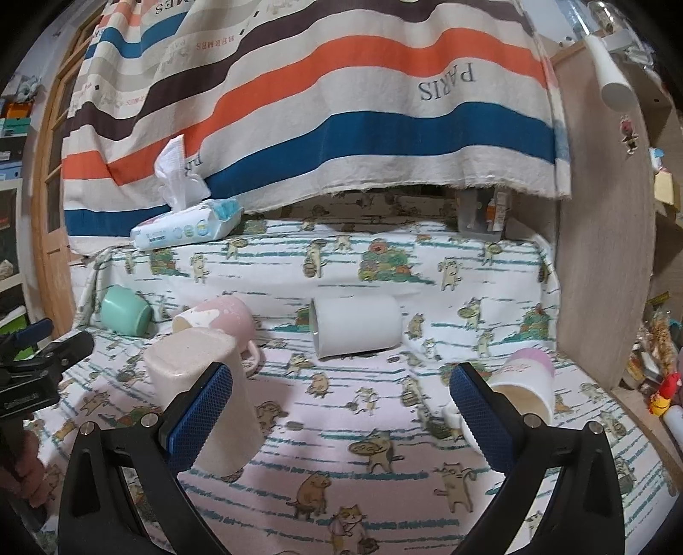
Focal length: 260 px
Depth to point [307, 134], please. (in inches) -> 14.2
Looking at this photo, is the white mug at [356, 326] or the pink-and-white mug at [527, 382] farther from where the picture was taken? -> white mug
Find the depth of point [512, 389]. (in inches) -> 6.3
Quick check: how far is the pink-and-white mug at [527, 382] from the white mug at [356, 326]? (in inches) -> 8.2
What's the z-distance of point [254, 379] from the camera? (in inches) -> 11.6
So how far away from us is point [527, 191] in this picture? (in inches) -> 10.8
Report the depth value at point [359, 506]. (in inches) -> 5.4
